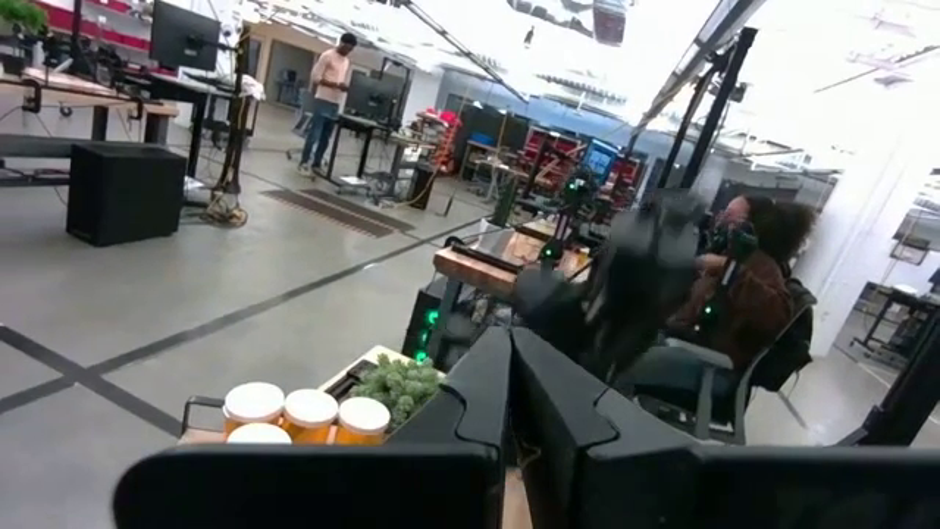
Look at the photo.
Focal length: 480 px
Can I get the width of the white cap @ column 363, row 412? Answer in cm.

4.3 cm

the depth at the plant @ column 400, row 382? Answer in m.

0.637 m

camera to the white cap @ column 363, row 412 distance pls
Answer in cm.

41.7 cm

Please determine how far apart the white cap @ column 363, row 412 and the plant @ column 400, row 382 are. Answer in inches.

8.7 in

